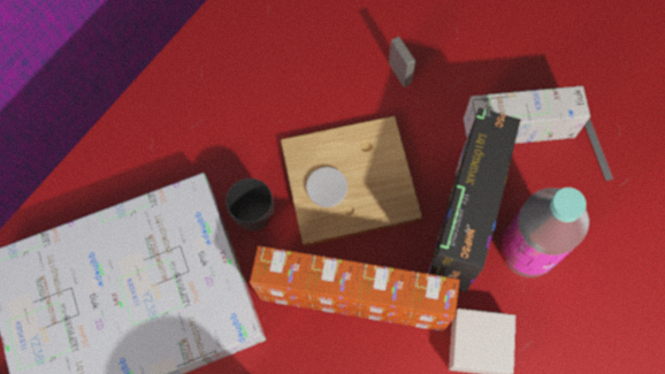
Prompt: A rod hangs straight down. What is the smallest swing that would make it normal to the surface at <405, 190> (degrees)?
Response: 0°.

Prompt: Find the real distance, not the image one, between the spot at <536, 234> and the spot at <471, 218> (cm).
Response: 6.6 centimetres.

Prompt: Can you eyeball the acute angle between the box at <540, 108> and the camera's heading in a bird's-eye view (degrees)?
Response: 89°.

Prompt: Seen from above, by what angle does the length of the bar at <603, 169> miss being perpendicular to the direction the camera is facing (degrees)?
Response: 77°.

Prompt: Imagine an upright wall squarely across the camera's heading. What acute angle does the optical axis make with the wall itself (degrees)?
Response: 19°.

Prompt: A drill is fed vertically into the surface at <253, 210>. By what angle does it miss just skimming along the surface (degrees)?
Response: 90°.

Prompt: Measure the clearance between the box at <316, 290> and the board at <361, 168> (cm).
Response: 3.1 centimetres.

